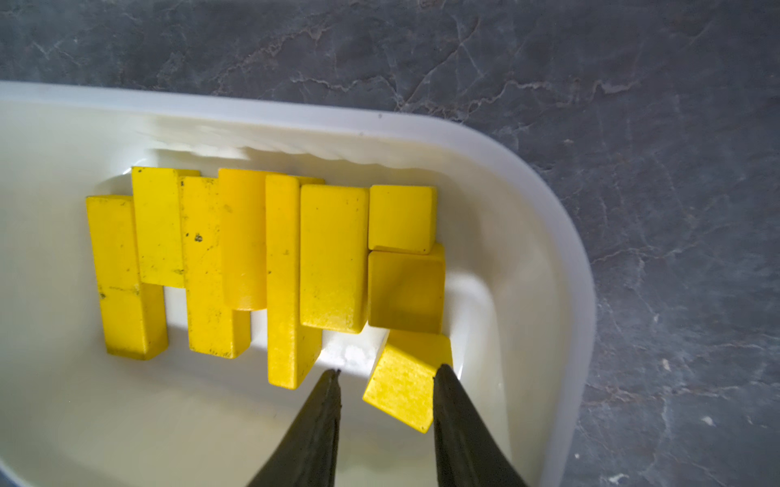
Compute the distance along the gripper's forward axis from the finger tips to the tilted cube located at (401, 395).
Estimated 1.1 cm.
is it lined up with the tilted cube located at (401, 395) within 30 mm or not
yes
